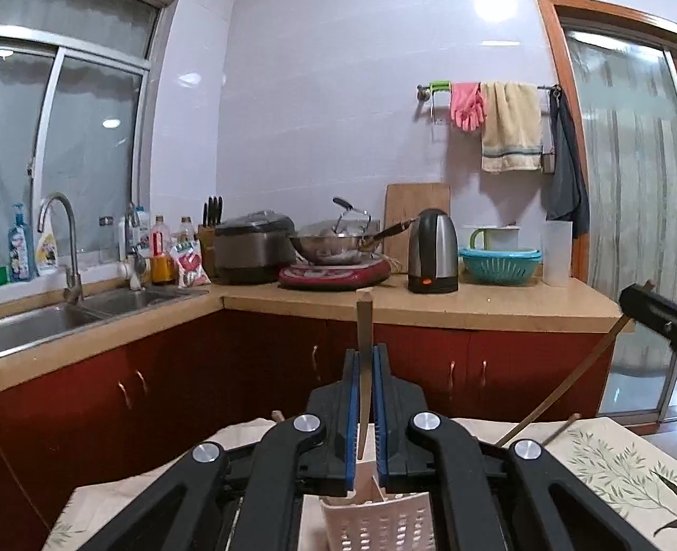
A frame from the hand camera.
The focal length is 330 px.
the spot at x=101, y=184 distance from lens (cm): 117.0
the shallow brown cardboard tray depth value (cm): no shallow brown cardboard tray visible
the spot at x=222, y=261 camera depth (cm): 110.7
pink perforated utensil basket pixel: x=379, y=535
